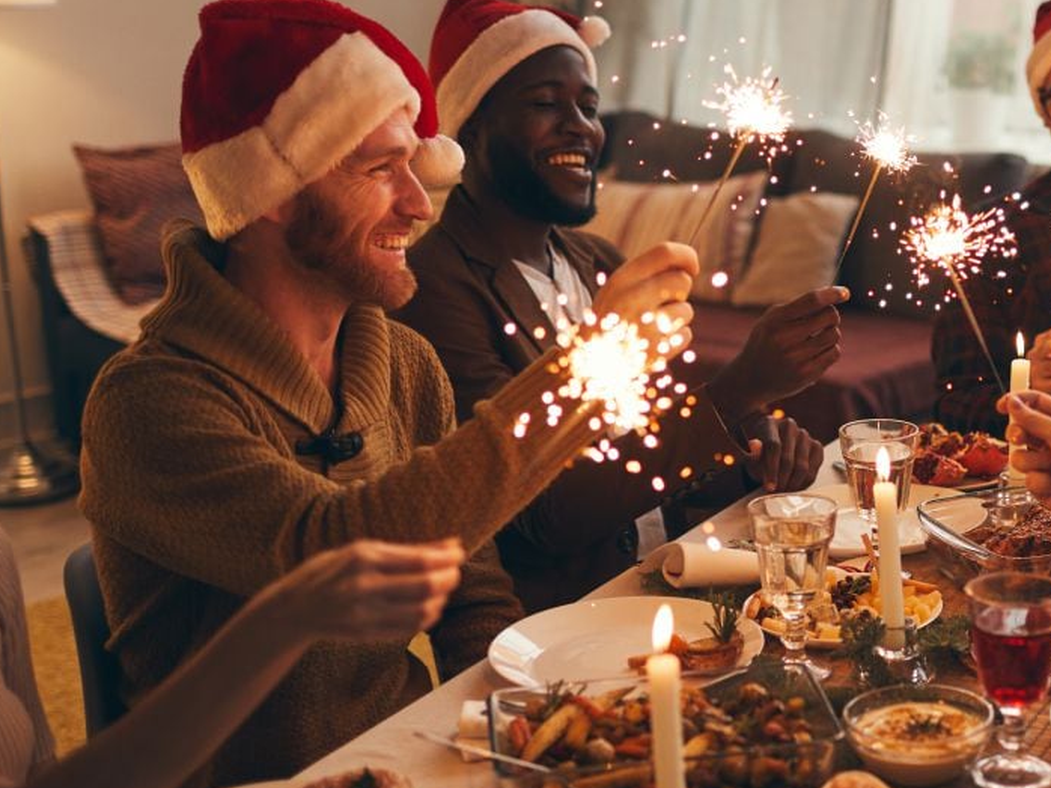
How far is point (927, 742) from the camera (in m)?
1.496
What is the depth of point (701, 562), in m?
2.004
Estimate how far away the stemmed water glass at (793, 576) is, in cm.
179.6
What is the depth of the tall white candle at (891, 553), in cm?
171.4
